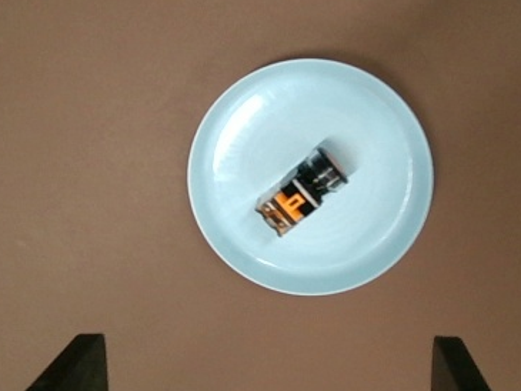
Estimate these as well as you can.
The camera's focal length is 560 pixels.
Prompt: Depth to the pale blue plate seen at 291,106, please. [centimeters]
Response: 42.2

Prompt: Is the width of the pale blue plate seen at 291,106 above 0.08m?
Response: Yes

